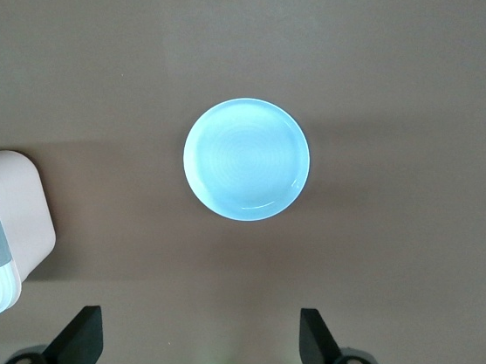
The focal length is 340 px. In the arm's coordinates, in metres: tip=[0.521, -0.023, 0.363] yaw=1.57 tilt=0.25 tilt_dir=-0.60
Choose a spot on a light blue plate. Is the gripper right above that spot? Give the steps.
Light blue plate: pixel (246, 153)
Going straight down, the gripper lands at: (251, 157)
Offset right in the picture: about -0.007 m
Offset up in the picture: about 0.006 m
Picture right, in the arm's axes = (cos(yaw), sin(yaw)) = (cos(1.57), sin(1.57)) = (0.001, 1.000)
Picture up, in the arm's axes = (-sin(yaw), cos(yaw)) = (-1.000, 0.001)
Move = offset right * picture right + offset up * picture up = -0.007 * (0.001, 1.000) + 0.006 * (-1.000, 0.001) = (-0.006, -0.007) m
New position = tip + move = (0.521, -0.023) + (-0.006, -0.007) = (0.515, -0.030) m
Length of the move = sqrt((-0.006)^2 + (-0.007)^2) = 0.009 m
Lined up (within 0.02 m)? 0.009 < 0.02, so yes
